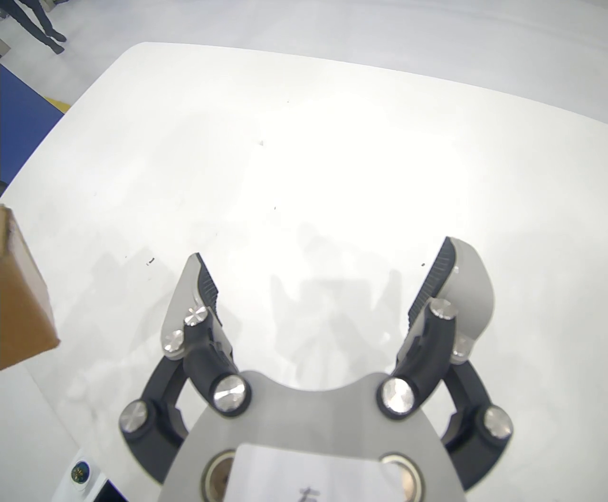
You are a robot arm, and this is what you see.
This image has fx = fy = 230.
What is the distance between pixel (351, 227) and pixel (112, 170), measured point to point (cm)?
Approximately 39.8 cm

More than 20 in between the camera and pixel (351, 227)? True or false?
False

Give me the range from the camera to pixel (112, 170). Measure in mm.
Approximately 348 mm

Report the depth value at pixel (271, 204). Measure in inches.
Approximately 10.8 in

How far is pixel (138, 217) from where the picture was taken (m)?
Approximately 0.302 m

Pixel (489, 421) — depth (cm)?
Approximately 6.3 cm

